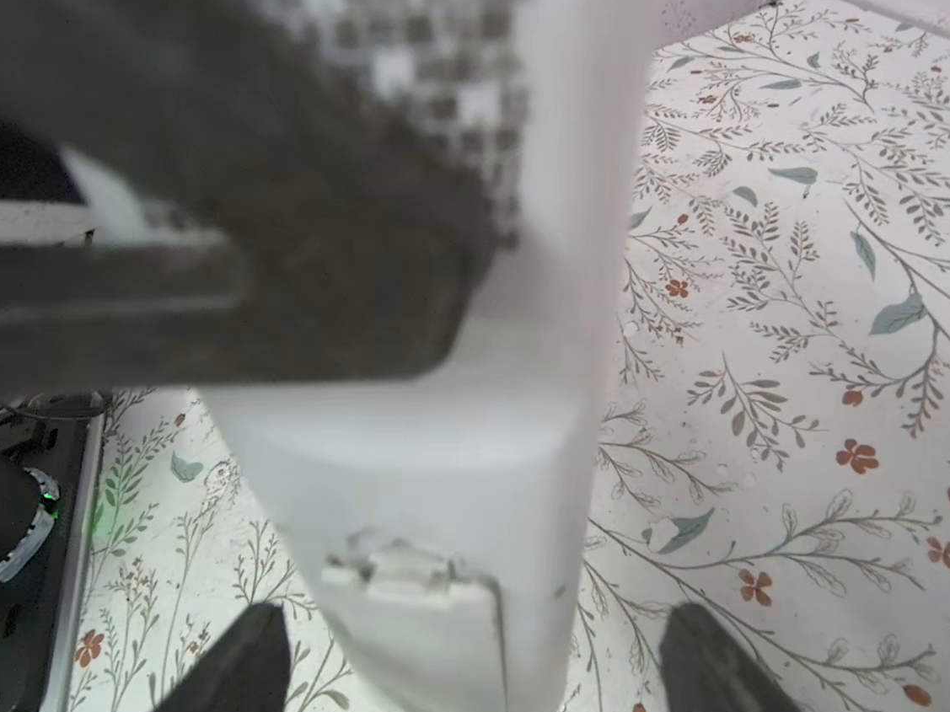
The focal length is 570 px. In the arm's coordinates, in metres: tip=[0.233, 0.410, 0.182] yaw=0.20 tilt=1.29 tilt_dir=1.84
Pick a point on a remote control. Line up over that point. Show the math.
Remote control: pixel (426, 488)
Where the gripper would land: (470, 634)
Gap right in the image ~ 0.004 m
Gap up in the image ~ 0.000 m
Image right, in the arm's axes = (cos(yaw), sin(yaw)) = (cos(0.20), sin(0.20)) = (0.980, 0.199)
Image up, in the arm's axes = (-sin(yaw), cos(yaw)) = (-0.199, 0.980)
Move = gap right * image right + gap up * image up = 0.004 * (0.980, 0.199) + 0.000 * (-0.199, 0.980) = (0.004, 0.001) m
Goal = tip + move = (0.233, 0.410) + (0.004, 0.001) = (0.237, 0.411) m
Distance to move = sqrt(0.004**2 + 0.001**2) = 0.004 m
Already lined up (within 0.02 m)? 0.004 < 0.02, so yes
